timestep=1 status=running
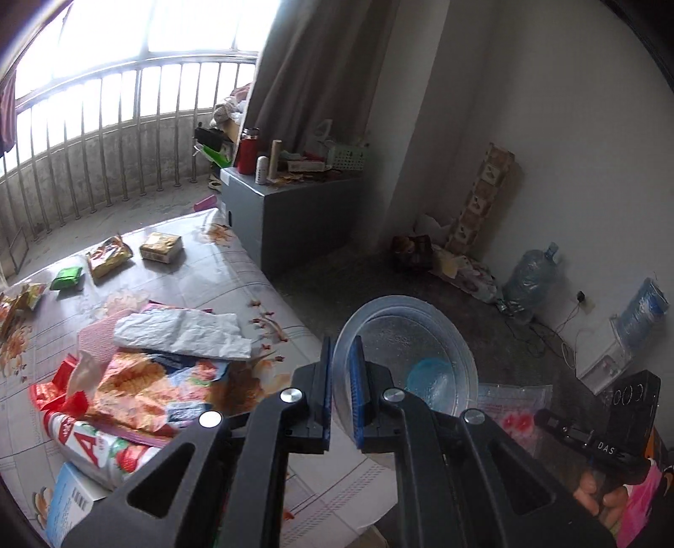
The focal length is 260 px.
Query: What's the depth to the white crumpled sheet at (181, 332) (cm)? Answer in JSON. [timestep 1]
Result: {"value_cm": 25.8}
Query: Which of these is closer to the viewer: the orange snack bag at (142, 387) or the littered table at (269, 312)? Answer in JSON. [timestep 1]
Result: {"value": "orange snack bag"}
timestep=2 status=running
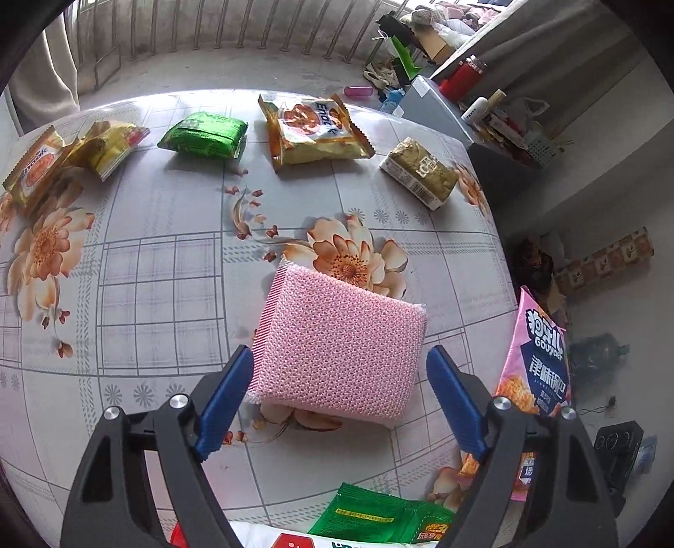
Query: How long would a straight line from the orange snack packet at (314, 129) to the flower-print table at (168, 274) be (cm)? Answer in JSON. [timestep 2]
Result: {"value_cm": 17.7}
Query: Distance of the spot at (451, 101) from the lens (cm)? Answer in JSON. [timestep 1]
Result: {"value_cm": 99.7}
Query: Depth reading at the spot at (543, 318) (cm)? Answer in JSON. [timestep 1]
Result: {"value_cm": 127.8}
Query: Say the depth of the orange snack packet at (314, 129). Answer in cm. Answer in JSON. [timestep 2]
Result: {"value_cm": 21.1}
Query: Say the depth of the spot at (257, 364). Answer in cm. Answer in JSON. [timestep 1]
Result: {"value_cm": 28.8}
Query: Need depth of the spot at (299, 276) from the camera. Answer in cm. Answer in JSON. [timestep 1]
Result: {"value_cm": 112.9}
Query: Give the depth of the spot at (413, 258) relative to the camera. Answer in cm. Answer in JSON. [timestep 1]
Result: {"value_cm": 123.2}
